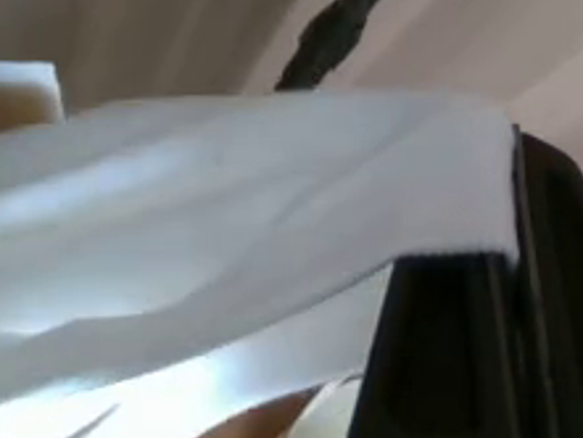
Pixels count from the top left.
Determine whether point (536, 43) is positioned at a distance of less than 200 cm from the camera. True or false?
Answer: True.
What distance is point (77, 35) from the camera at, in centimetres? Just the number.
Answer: 118.7
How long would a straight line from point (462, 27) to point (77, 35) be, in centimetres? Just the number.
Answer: 55.1
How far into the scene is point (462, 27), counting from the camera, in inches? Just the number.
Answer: 34.9
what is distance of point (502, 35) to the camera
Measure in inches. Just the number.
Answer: 33.2
